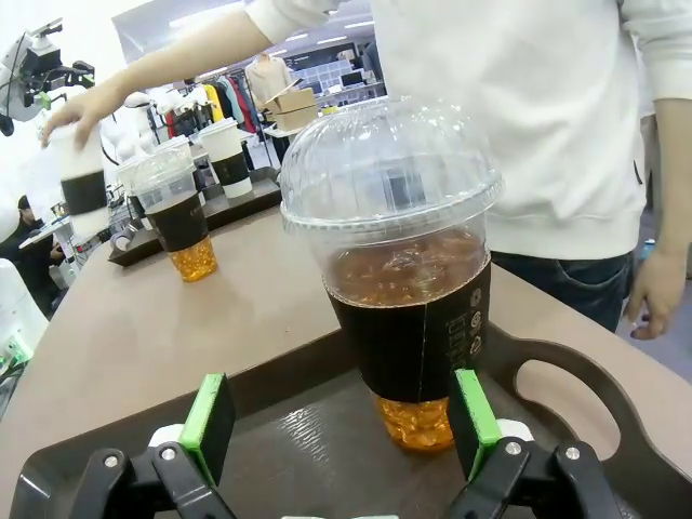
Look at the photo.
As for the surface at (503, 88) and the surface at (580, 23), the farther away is the surface at (503, 88).
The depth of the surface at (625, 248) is 38.0 cm.
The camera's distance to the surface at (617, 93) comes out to 30.1 cm.
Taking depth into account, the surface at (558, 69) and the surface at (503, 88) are 6.2 cm apart.
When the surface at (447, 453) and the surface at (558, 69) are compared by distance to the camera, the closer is the surface at (447, 453).
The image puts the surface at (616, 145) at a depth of 32.3 cm.
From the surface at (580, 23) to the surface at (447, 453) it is 38.4 cm.
